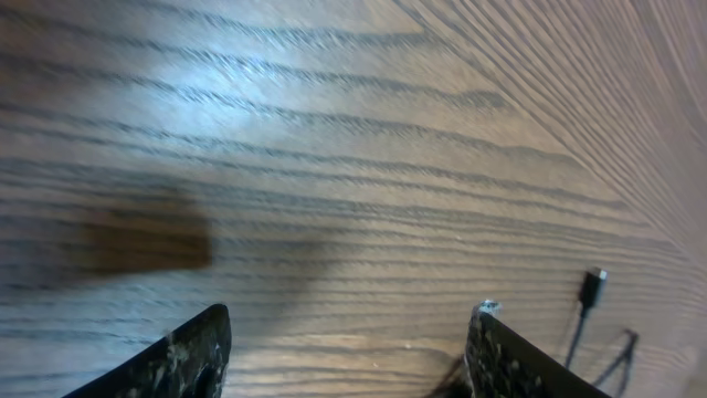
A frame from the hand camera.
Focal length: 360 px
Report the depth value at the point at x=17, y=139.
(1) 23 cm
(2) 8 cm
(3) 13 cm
2
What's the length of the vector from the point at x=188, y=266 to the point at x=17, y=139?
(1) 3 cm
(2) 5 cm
2
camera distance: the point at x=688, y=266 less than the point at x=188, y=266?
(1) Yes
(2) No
2
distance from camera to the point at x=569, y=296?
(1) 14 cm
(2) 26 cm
2
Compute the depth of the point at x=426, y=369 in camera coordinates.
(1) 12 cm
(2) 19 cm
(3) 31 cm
2
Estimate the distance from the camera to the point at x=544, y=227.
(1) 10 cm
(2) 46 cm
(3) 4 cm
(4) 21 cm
4
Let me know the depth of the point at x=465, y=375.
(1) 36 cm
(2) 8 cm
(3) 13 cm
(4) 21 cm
4
